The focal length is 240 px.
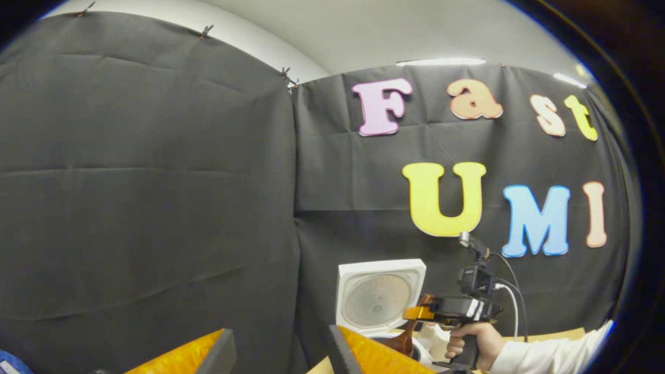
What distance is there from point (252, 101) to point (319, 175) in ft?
1.777

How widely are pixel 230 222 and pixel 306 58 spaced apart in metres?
2.784

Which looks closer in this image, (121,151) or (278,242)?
(121,151)

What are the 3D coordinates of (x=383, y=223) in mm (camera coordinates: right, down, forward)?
(237, 180, 1057)

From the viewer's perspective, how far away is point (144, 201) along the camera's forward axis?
0.523 m

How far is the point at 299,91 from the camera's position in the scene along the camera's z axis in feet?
4.635

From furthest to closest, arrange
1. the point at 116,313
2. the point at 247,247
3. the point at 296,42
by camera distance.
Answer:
1. the point at 296,42
2. the point at 247,247
3. the point at 116,313

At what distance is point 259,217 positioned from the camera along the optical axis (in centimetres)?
97.3

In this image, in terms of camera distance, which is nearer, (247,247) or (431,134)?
(247,247)

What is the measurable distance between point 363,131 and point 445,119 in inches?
16.72

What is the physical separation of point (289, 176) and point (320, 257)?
49.5 cm

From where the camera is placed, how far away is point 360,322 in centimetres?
64.5

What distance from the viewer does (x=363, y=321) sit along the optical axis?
0.646 metres

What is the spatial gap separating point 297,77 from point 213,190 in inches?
47.59

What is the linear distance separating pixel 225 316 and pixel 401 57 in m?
3.446

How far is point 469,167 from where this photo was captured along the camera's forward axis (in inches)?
36.76

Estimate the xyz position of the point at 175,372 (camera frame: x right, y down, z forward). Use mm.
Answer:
(-66, 93, 57)

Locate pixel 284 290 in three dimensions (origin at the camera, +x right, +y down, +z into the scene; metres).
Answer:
(-0.218, 0.567, 1.032)

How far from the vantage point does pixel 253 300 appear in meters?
0.855

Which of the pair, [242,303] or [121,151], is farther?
[242,303]

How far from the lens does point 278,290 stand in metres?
0.999

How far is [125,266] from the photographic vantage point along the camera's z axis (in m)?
0.424

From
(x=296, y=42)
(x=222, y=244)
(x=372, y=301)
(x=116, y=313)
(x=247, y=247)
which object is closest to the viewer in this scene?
(x=116, y=313)
